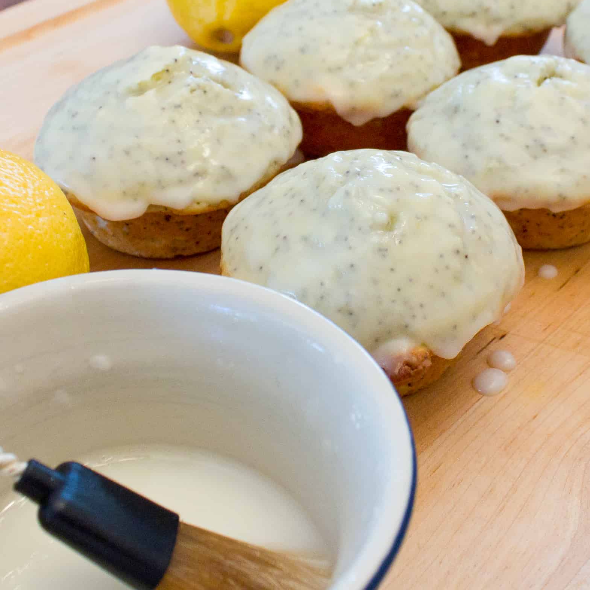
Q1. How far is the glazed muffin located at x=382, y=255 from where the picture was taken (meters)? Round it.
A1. Looks like 0.35 m.

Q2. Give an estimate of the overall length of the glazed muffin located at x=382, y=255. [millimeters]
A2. I'd say 75 mm.

